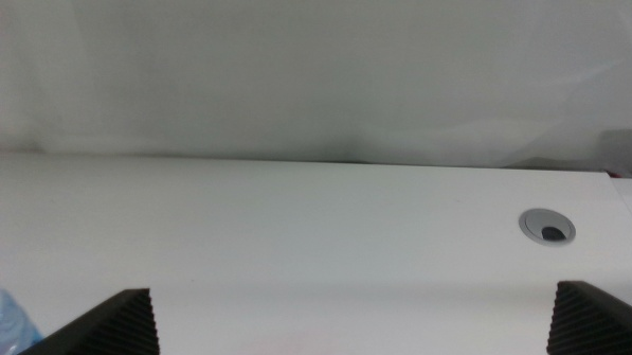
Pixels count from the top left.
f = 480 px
The distance separating the grey round grommet from the fingertips is 18 in.
